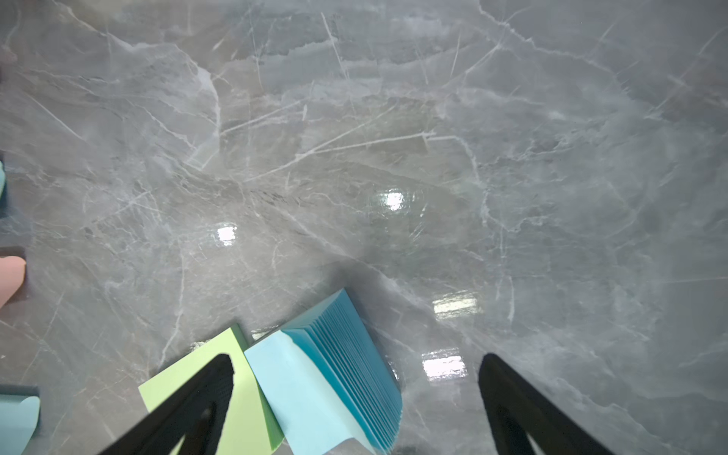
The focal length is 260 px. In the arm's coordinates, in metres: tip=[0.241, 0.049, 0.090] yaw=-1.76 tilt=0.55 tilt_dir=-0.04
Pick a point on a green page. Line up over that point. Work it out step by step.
Green page: at (251, 430)
Spot straight below the gripper: (368, 310)
Gap right in the image ~ -0.073 m
Gap up in the image ~ -0.069 m
Image right, in the arm's axes = (cos(yaw), sin(yaw)) = (cos(-1.76), sin(-1.76)) = (-0.188, -0.982)
Image up, in the arm's axes = (-sin(yaw), cos(yaw)) = (0.982, -0.188)
Move = gap right * image right + gap up * image up = -0.073 * (-0.188, -0.982) + (-0.069) * (0.982, -0.188) = (-0.054, 0.085) m
Target = tip + move = (0.241, 0.049) + (-0.054, 0.085) = (0.187, 0.134) m
Length of the move = sqrt((-0.054)**2 + 0.085**2) = 0.101 m
Lined up before the move (within 0.02 m)? 0.101 >= 0.02, so no
